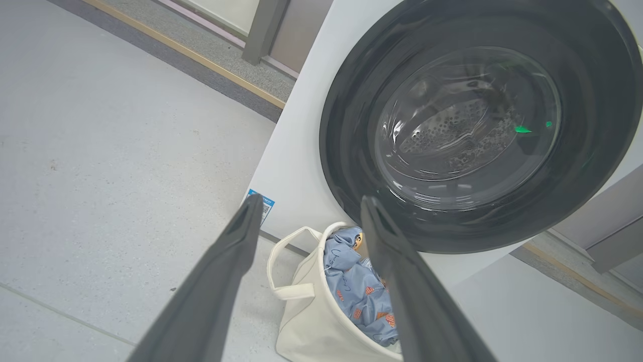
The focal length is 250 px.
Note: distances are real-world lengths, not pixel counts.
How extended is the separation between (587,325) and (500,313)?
85.8cm

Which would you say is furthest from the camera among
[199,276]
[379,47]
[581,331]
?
[581,331]

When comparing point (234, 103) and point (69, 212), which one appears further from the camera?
point (234, 103)

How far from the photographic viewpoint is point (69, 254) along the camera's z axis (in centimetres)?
42.5

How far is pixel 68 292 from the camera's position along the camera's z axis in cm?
38.7

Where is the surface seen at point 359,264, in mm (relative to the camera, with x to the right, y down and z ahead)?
(87, 197, 544)

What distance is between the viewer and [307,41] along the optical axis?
3.696 ft

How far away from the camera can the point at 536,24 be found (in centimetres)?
30.7

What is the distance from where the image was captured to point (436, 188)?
1.743 feet

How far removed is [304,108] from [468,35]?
0.889 ft

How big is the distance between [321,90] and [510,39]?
28.4 cm

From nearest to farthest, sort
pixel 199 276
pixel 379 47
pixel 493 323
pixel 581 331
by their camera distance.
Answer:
pixel 199 276 → pixel 379 47 → pixel 493 323 → pixel 581 331

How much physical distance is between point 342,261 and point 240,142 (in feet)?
2.071

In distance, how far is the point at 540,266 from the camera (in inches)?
56.48

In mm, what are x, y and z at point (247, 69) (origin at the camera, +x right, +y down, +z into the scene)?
(-337, -493, 1138)

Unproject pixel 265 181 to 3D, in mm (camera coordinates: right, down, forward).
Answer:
(-121, 14, 549)

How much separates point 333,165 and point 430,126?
0.199 metres

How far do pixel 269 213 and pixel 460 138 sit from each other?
0.444 m

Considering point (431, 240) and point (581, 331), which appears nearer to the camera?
point (431, 240)

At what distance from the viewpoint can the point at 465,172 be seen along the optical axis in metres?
0.503

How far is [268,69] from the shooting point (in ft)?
3.899

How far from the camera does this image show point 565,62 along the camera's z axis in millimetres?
328
